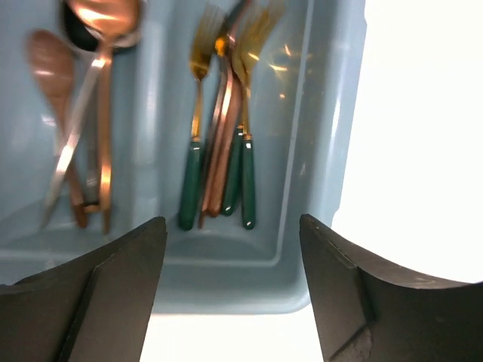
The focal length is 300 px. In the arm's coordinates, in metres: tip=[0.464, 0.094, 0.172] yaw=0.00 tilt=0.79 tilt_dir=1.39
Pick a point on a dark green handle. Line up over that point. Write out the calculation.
Dark green handle: pixel (189, 207)
Where the gripper would land: (213, 191)
Error right in the image ≈ -0.022 m
Error up in the image ≈ -0.014 m
Image right, in the arm's axes = (cos(yaw), sin(yaw)) = (cos(0.00), sin(0.00)) = (1.000, 0.000)
Image up, in the arm's axes = (-sin(yaw), cos(yaw)) = (0.000, 1.000)
Move = error right × image right + error up × image up = -0.022 × (1.000, 0.000) + (-0.014) × (0.000, 1.000) = (-0.022, -0.014) m
Goal = tip + move = (0.464, 0.094) + (-0.022, -0.014) = (0.442, 0.080) m
Distance to move = √((-0.022)² + (-0.014)²) = 0.026 m
Already lined up (within 0.02 m)? 0.026 ≥ 0.02, so no
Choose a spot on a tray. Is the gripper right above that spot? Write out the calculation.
Tray: pixel (223, 268)
Where the gripper would land: (213, 191)
Error right in the image ≈ 0.005 m
Error up in the image ≈ -0.058 m
Image right, in the arm's axes = (cos(yaw), sin(yaw)) = (cos(0.00), sin(0.00)) = (1.000, 0.000)
Image up, in the arm's axes = (-sin(yaw), cos(yaw)) = (0.000, 1.000)
Move = error right × image right + error up × image up = 0.005 × (1.000, 0.000) + (-0.058) × (0.000, 1.000) = (0.005, -0.058) m
Goal = tip + move = (0.464, 0.094) + (0.005, -0.058) = (0.469, 0.036) m
Distance to move = √(0.005² + (-0.058)²) = 0.058 m
Lined up (within 0.02 m)? 0.058 ≥ 0.02, so no
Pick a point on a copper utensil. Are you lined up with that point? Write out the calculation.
Copper utensil: pixel (50, 60)
Where the gripper would land: (213, 191)
Error right in the image ≈ -0.121 m
Error up in the image ≈ 0.105 m
Image right, in the arm's axes = (cos(yaw), sin(yaw)) = (cos(0.00), sin(0.00)) = (1.000, 0.000)
Image up, in the arm's axes = (-sin(yaw), cos(yaw)) = (0.000, 1.000)
Move = error right × image right + error up × image up = -0.121 × (1.000, 0.000) + 0.105 × (0.000, 1.000) = (-0.121, 0.105) m
Goal = tip + move = (0.464, 0.094) + (-0.121, 0.105) = (0.343, 0.199) m
Distance to move = √((-0.121)² + 0.105²) = 0.160 m
Lined up (within 0.02 m)? 0.160 ≥ 0.02, so no
